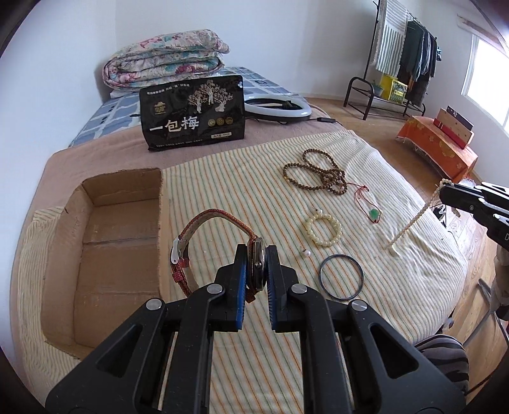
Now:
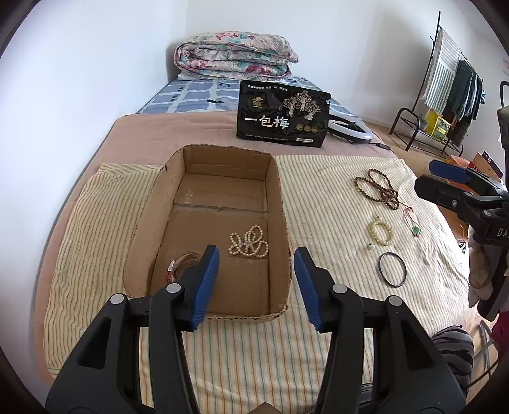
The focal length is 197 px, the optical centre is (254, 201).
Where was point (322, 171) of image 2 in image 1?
[240, 167]
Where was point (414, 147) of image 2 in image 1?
[371, 115]
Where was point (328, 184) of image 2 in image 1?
[246, 182]
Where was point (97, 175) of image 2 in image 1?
[32, 224]
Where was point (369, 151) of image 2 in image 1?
[307, 129]
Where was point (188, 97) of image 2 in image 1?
[115, 116]
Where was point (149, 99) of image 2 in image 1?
[82, 127]
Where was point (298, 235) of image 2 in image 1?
[201, 258]
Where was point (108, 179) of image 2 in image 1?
[39, 227]
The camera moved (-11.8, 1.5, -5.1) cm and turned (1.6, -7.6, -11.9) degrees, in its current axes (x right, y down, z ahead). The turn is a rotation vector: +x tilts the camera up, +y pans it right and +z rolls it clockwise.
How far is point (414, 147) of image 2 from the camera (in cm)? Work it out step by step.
Match in image 1: (371, 115)
Lens distortion: too large to triangulate
Depth by eye ~ 161.5 cm
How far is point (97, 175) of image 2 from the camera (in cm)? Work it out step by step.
Match in image 1: (32, 224)
Lens distortion: too large to triangulate
Depth by eye ~ 31.8 cm
